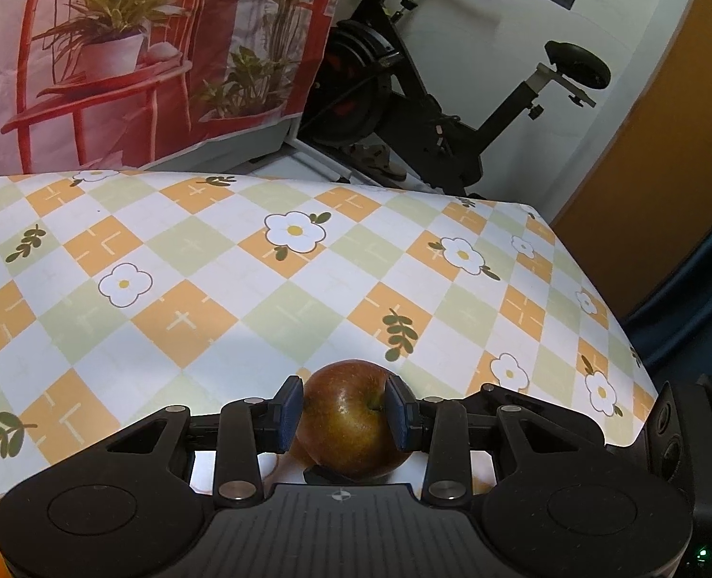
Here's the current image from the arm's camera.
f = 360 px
How much farther into the scene does the point at (x=148, y=166) lie than the point at (x=80, y=494), in metres?
=> 0.696 m
If I drew a straight line from the point at (x=84, y=204) to the point at (x=148, y=166), how long would it be, in metres?
=> 0.595 m
Check if the point at (x=171, y=454) is closer to camera than the point at (x=538, y=386).
=> yep
How far does the camera sit from the point at (x=228, y=131), in metres?
=> 0.919 m
What's the depth to the point at (x=84, y=204), in metres?
=> 0.257 m
